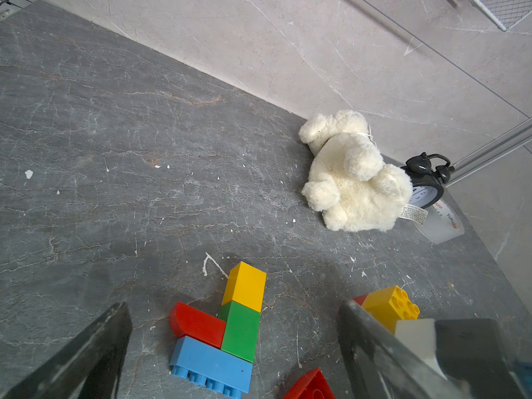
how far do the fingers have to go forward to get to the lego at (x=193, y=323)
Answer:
Approximately 5.9 cm.
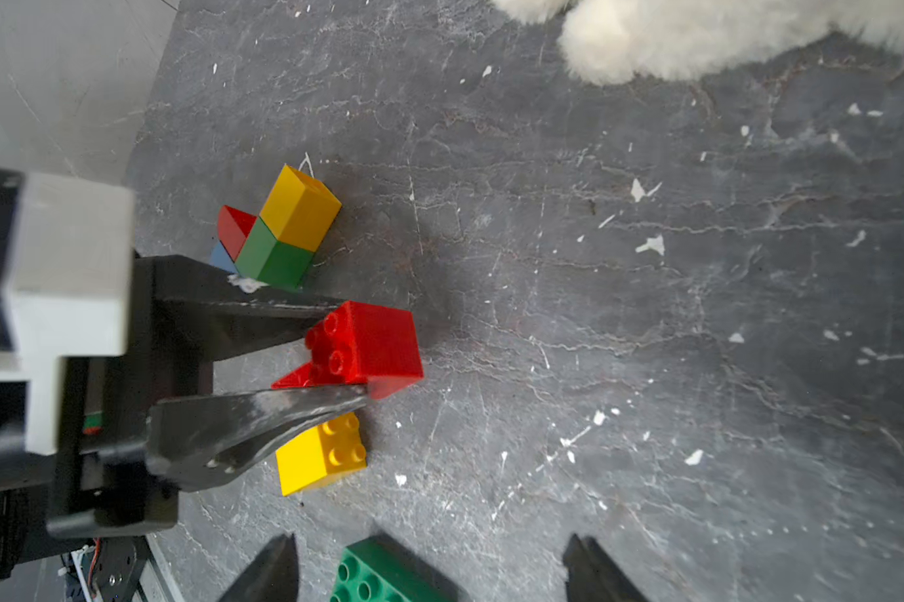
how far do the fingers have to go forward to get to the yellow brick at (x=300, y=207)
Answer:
Approximately 21.5 cm.
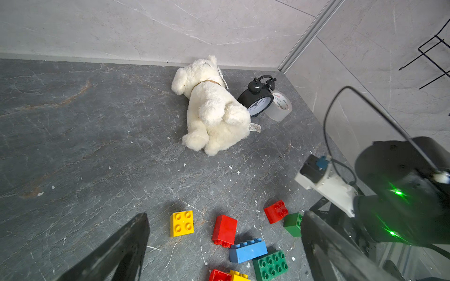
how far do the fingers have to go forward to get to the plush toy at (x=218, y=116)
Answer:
Approximately 21.6 cm.
